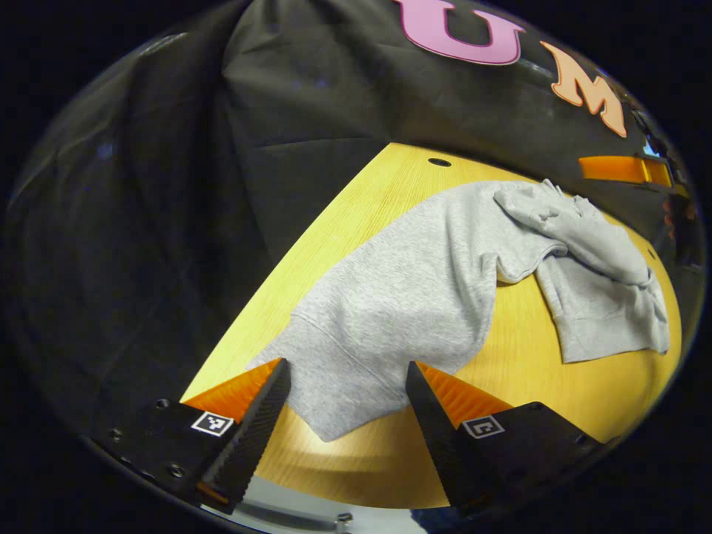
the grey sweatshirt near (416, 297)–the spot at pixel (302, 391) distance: 122 mm
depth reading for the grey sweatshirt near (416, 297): 193 mm
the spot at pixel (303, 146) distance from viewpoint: 510 mm
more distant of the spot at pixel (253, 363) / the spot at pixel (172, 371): the spot at pixel (172, 371)
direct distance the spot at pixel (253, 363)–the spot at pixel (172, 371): 498 mm
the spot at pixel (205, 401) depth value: 77 mm
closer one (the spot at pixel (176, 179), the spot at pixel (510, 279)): the spot at pixel (510, 279)
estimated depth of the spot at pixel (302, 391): 132 mm
